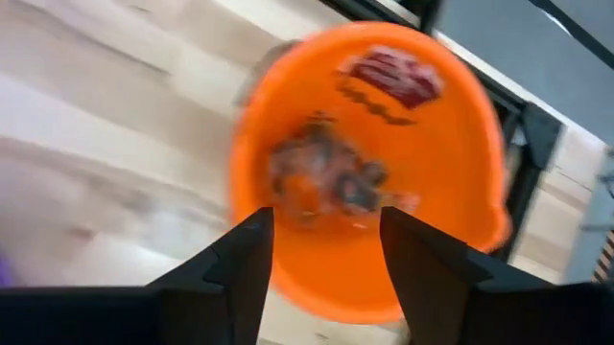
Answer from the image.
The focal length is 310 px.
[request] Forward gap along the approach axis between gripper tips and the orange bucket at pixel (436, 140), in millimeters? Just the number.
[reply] 128
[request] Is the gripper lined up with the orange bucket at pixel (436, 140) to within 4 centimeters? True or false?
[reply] false
